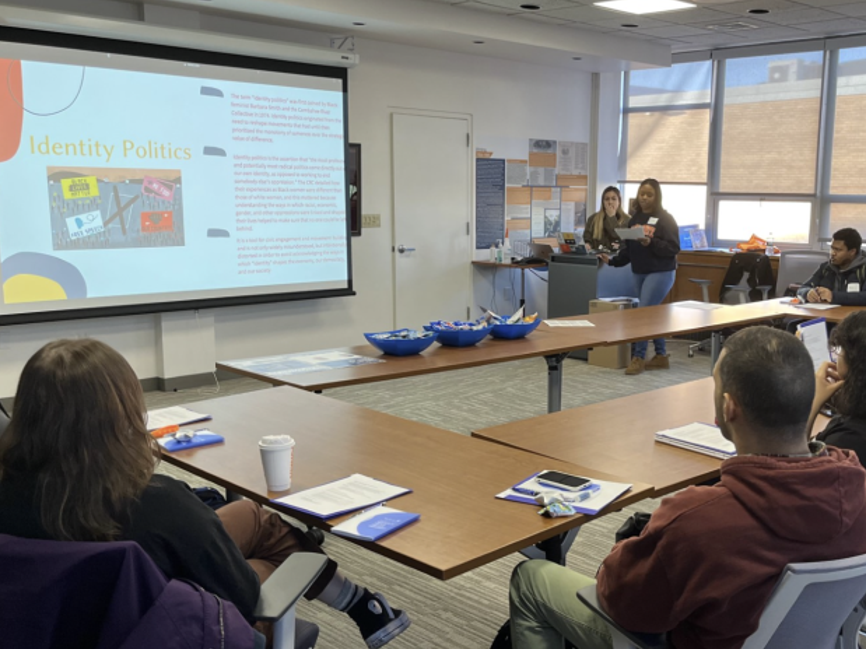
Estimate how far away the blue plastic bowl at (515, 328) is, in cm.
427.3
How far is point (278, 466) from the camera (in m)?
2.086
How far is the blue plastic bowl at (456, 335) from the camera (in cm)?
401.2
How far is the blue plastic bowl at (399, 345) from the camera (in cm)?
383.8
